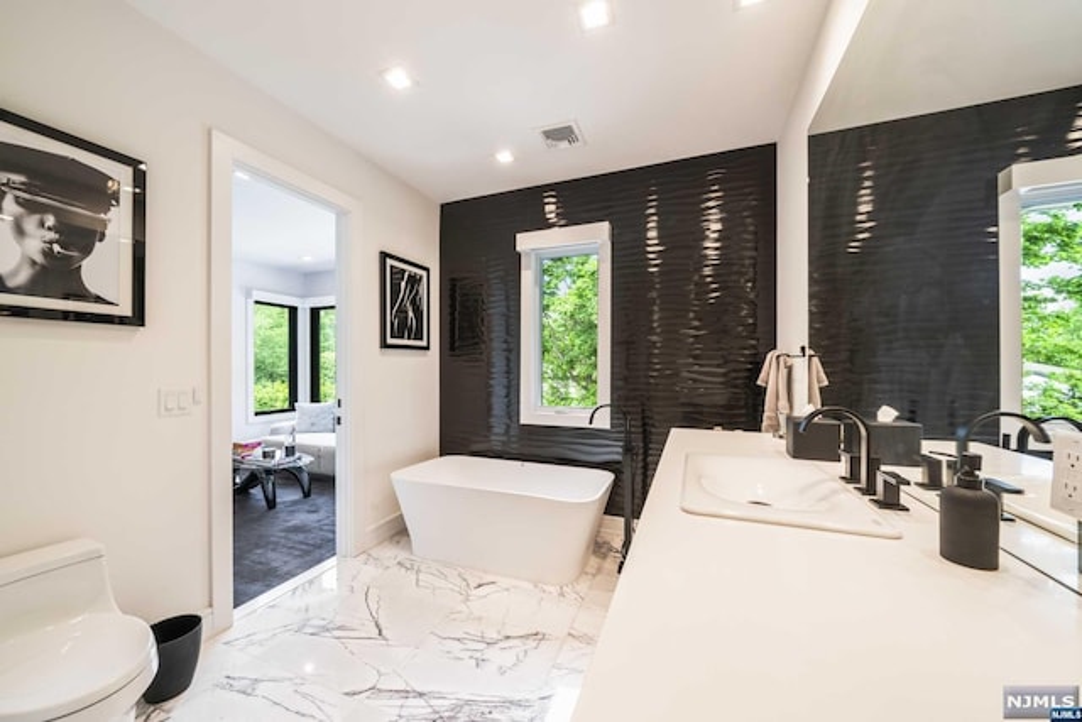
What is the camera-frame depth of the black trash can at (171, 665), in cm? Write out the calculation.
Edge pixels: (177, 615), (167, 701)
True size across the view ≈ 32.8 cm
Apparent size = √((177 − 167)² + (701 − 615)²) = 87 px
Focal length ≈ 400 px
Depth = focal length × true size ÷ apparent size = 400 × 32.8 ÷ 87 = 150.8 cm
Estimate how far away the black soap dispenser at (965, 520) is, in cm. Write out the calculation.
Edge pixels: (966, 455), (965, 567)
True size across the view ≈ 19.7 cm
Apparent size = √((966 − 965)² + (567 − 455)²) = 112 px
Depth = focal length × true size ÷ apparent size = 400 × 19.7 ÷ 112 = 70.4 cm
